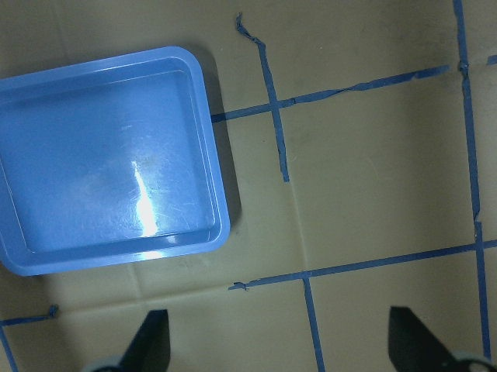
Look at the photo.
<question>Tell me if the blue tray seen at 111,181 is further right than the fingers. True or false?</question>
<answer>False</answer>
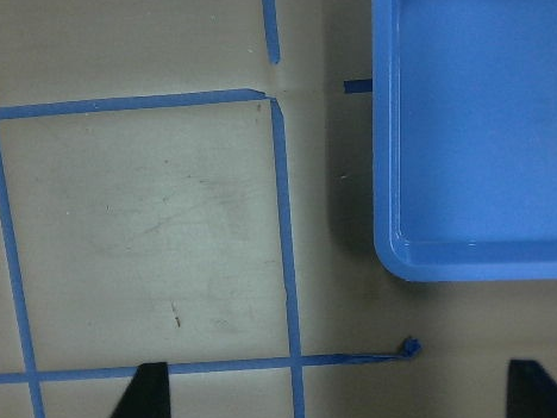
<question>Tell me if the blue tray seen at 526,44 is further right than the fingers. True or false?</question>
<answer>True</answer>
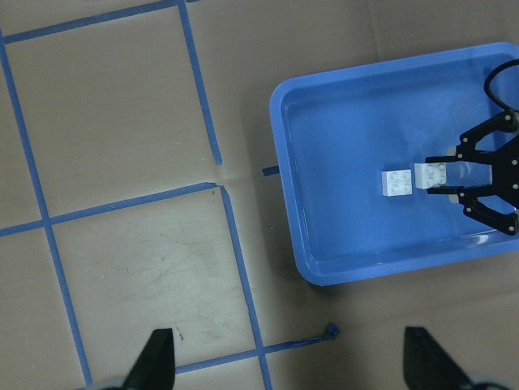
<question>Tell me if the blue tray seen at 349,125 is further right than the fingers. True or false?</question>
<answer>True</answer>
